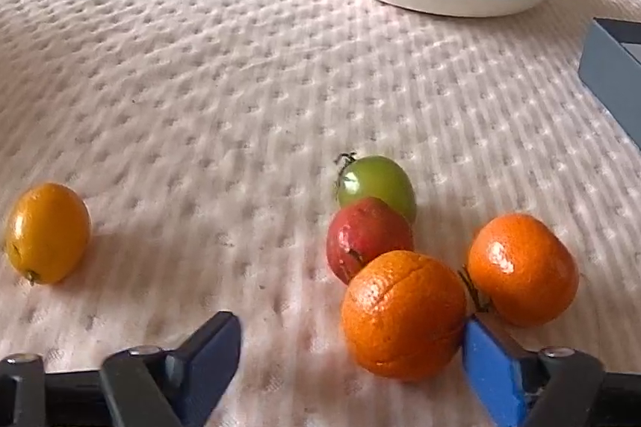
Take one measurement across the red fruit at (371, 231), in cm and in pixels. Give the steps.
Actual span ≈ 2.9 cm
Edge pixels: (327, 255), (402, 216)
Span in pixels = sqrt((402 - 327)^2 + (255 - 216)^2) = 85 px
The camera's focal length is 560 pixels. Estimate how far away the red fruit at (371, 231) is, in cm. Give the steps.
Distance from the camera = focal length * actual span / span in pixels = 560 * 2.9 / 85 = 19.1 cm
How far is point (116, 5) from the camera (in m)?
0.37
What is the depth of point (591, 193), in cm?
25.0
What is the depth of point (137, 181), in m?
0.23
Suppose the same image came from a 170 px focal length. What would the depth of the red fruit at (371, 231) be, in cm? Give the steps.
Distance from the camera = focal length * actual span / span in pixels = 170 * 2.9 / 85 = 5.8 cm
